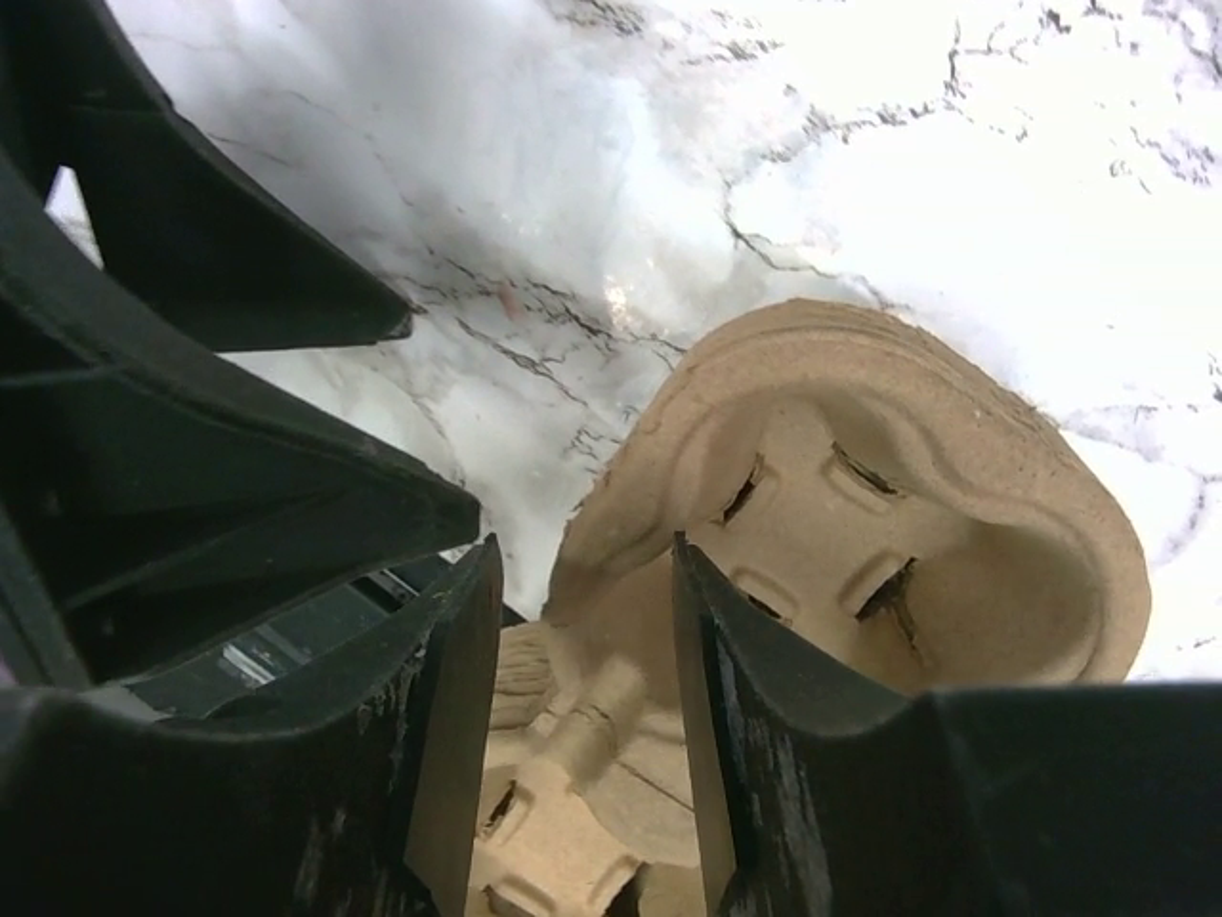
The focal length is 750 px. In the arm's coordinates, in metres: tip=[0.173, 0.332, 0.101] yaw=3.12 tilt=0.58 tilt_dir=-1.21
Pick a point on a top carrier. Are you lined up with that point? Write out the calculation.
Top carrier: at (898, 516)
Going straight down, the gripper lands at: (599, 538)
Gap right in the picture ≈ 0.064 m
Gap up in the picture ≈ -0.003 m
Picture right, in the arm's axes = (cos(yaw), sin(yaw)) = (cos(3.12), sin(3.12)) = (-1.000, 0.022)
Picture up, in the arm's axes = (-sin(yaw), cos(yaw)) = (-0.022, -1.000)
Move = gap right × picture right + gap up × picture up = 0.064 × (-1.000, 0.022) + (-0.003) × (-0.022, -1.000) = (-0.064, 0.004) m
Target = tip + move = (0.173, 0.332) + (-0.064, 0.004) = (0.109, 0.336) m
Distance to move = √((-0.064)² + 0.004²) = 0.064 m
Lined up (within 0.02 m)? 0.064 ≥ 0.02, so no
